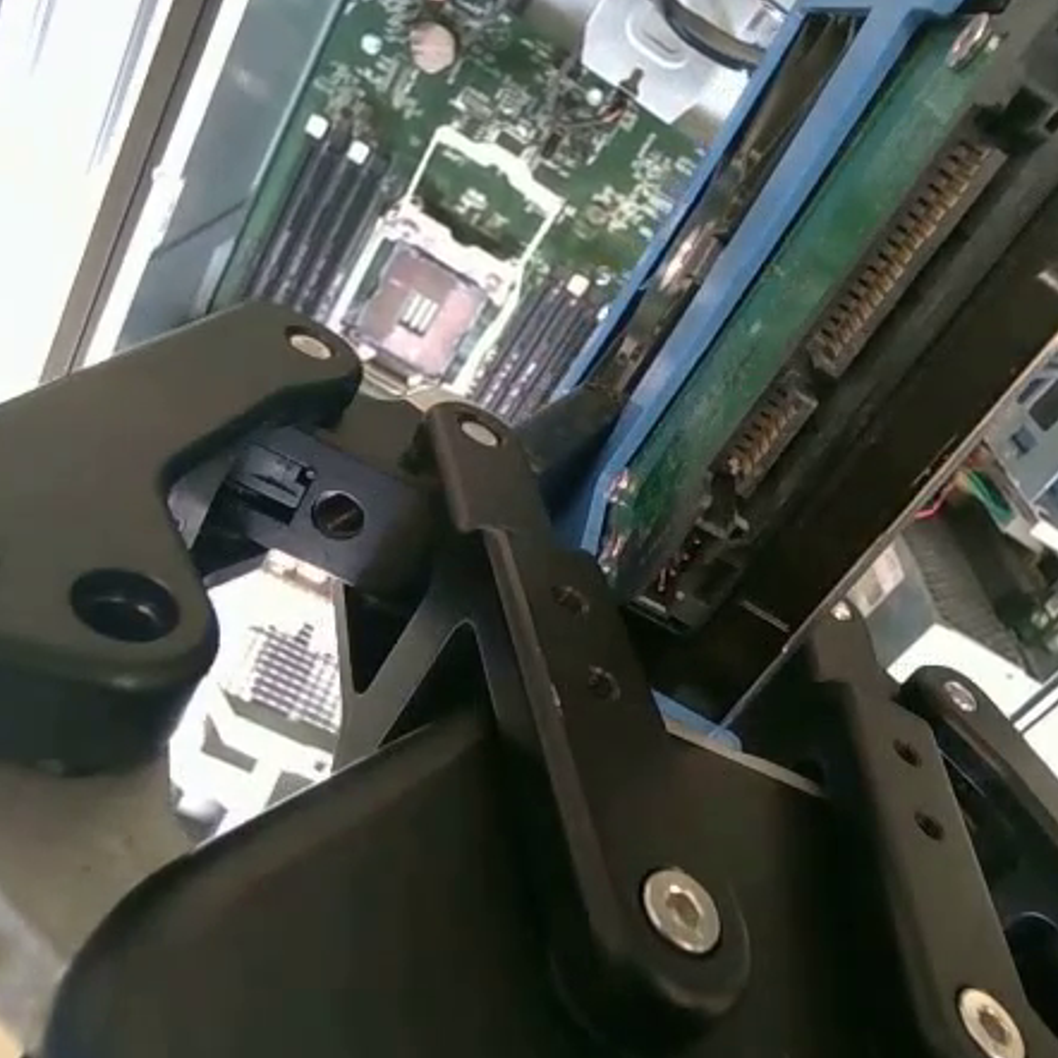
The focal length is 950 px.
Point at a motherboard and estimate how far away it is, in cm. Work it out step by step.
Position in the image: (465, 190)
Opposite edges: (382, 369), (542, 37)
Apparent span = √((542 − 382)² + (369 − 37)²) = 369 px
Real span ≈ 18.3 cm
Depth = focal length × real span ÷ apparent span = 950 × 18.3 ÷ 369 = 47.1 cm
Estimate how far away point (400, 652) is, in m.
0.100
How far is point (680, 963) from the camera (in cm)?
6.2
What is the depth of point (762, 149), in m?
0.152
